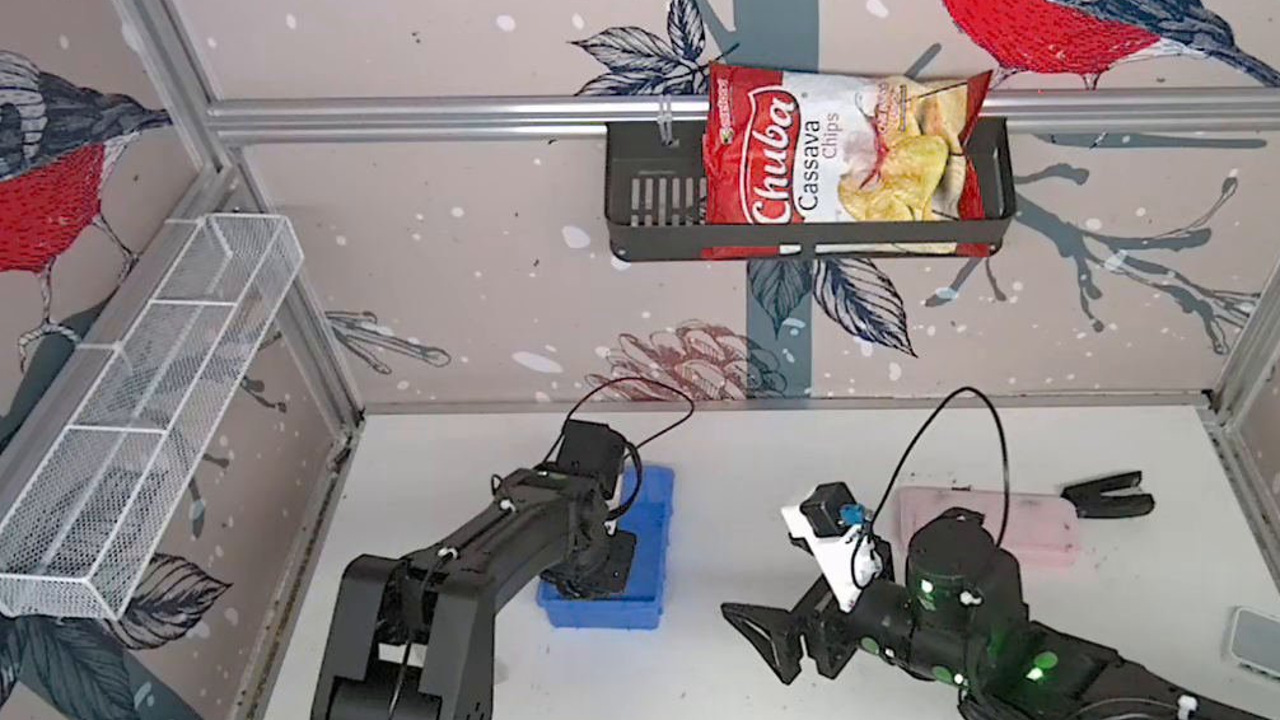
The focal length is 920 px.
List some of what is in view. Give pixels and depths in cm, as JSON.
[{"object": "red cassava chips bag", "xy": [789, 144], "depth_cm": 88.6}, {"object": "white wire mesh shelf", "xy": [145, 394], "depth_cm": 81.4}, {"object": "small white grey box", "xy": [1271, 646], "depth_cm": 98.2}]
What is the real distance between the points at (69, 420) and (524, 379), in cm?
57.4
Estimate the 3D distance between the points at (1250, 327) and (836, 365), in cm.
53.1
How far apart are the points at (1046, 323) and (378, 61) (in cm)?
83.3
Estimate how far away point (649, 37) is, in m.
0.919
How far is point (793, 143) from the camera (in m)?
0.885
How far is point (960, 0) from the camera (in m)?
0.898
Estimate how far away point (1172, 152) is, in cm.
100.5
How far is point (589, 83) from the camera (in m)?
0.958
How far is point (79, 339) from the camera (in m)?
0.787
